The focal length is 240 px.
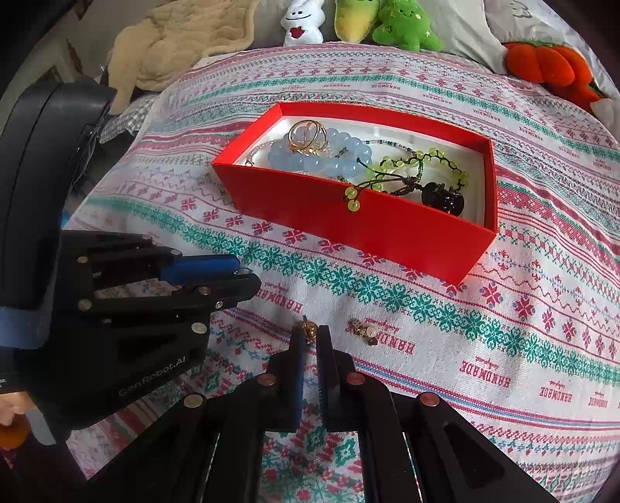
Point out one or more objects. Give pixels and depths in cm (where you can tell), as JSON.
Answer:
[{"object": "red box", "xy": [348, 216]}, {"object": "orange plush", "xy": [543, 65]}, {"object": "small gold earring", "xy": [362, 329], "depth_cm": 13.1}, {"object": "dark pendant", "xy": [442, 195], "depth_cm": 10.8}, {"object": "beige blanket", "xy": [174, 39]}]

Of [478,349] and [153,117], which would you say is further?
[153,117]

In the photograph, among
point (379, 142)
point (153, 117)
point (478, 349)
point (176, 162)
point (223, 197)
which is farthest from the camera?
point (153, 117)

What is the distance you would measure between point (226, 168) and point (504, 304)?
20.6 centimetres

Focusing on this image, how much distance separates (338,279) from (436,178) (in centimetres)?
9.2

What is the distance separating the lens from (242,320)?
150 mm

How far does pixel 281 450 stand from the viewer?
0.105 metres

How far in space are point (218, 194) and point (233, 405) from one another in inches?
7.73

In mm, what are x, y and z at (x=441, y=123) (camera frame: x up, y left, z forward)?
(106, -92, 127)

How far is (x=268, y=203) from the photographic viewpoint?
0.161 meters

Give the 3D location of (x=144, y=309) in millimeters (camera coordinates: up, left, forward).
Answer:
(-15, 68, 80)

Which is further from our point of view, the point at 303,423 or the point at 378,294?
the point at 378,294

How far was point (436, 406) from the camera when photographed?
0.063 metres

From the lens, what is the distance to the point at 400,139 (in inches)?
5.84

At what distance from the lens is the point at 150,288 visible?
6.76 inches

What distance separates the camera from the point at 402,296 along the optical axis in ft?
0.443

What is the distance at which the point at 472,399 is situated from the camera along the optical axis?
100 millimetres

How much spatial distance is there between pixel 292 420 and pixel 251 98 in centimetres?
37.1
